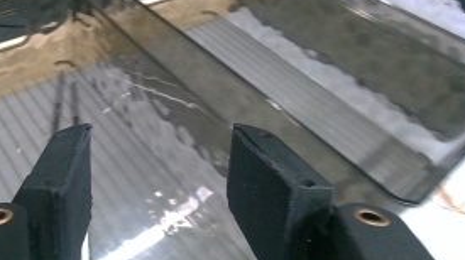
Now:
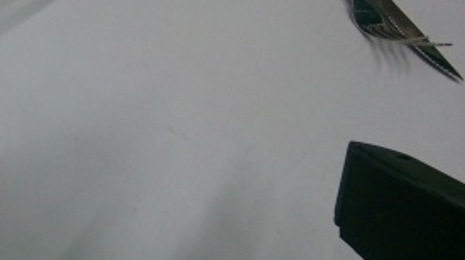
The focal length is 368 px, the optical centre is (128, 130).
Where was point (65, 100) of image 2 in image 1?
out of view
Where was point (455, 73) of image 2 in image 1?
out of view
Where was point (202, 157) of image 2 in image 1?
out of view
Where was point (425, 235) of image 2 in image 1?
on the gripper
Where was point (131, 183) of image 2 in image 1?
out of view
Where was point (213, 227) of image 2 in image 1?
out of view
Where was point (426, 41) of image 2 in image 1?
out of view
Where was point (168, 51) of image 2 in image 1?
out of view
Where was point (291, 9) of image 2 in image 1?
out of view
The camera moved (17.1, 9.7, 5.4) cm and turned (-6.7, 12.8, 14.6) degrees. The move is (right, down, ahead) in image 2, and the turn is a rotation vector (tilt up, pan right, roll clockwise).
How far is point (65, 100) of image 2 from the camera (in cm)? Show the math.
In image 1: out of view, so can't triangulate
Depth by eye ≈ 17.0 cm
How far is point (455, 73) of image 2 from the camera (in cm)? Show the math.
In image 1: out of view, so can't triangulate
Depth by eye ≈ 20.9 cm
